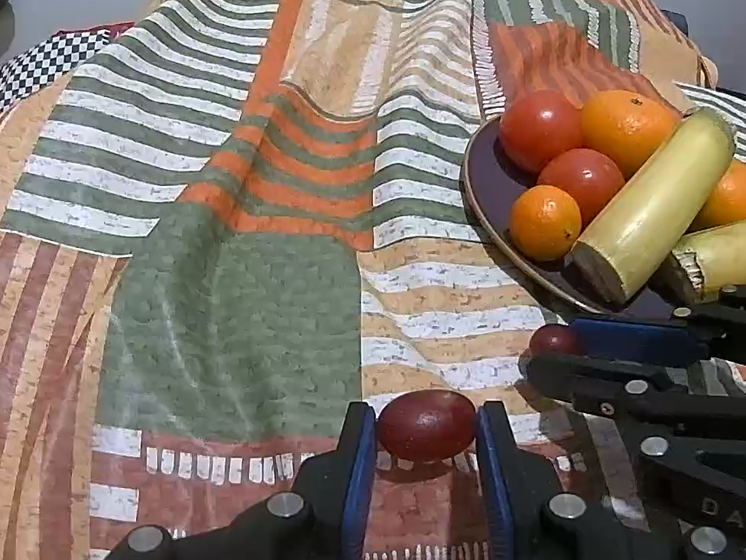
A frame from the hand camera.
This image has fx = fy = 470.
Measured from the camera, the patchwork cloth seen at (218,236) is 19 centimeters away.
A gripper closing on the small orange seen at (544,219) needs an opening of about 3 centimeters.
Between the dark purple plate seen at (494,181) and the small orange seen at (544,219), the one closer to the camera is the small orange.
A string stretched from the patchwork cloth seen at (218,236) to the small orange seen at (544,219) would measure 14 centimeters.
